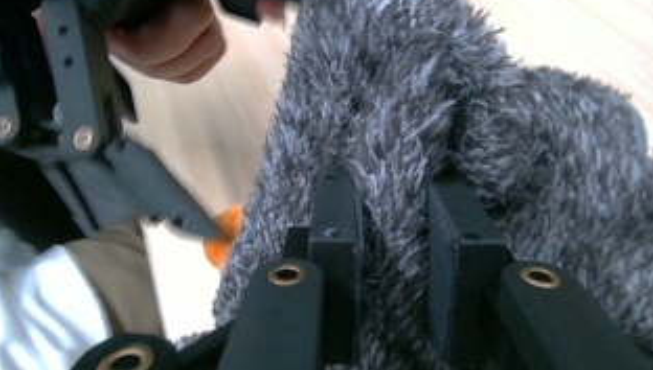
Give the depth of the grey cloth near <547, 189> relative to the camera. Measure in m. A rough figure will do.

About 0.09 m

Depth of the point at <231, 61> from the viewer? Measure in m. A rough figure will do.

About 0.34 m

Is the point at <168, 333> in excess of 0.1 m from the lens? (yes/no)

Yes

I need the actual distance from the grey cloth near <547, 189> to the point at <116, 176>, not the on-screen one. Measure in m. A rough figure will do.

About 0.11 m

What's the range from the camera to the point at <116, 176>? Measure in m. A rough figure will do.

About 0.13 m

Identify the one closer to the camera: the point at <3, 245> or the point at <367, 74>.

The point at <367, 74>

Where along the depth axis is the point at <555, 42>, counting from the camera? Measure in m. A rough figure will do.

About 0.28 m

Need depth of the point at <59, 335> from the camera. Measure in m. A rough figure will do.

About 0.32 m

